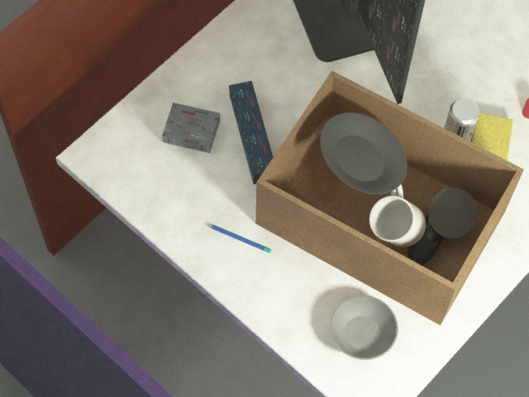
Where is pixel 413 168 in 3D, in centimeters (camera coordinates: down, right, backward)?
(-5.6, 27.8, -233.4)

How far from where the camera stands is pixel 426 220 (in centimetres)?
224.2

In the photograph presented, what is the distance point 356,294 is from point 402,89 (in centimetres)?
37.3

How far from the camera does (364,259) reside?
2.15 meters

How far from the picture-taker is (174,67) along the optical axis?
242.4cm

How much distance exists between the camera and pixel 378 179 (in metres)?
2.17

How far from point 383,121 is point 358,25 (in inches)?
11.39

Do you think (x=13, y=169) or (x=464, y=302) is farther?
(x=13, y=169)

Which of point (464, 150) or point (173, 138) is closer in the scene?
point (464, 150)

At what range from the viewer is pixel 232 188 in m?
2.31

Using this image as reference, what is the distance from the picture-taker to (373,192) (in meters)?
2.13

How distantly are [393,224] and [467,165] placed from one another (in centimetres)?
16.9

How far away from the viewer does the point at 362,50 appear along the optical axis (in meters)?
2.44

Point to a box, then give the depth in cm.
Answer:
[191,127], 233.7 cm

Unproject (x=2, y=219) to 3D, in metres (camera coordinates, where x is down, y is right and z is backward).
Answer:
(0.050, -0.626, -2.981)

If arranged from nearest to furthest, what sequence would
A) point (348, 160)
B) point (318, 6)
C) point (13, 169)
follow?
point (348, 160) < point (318, 6) < point (13, 169)

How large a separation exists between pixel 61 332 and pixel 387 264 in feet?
1.86

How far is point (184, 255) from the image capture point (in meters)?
2.25
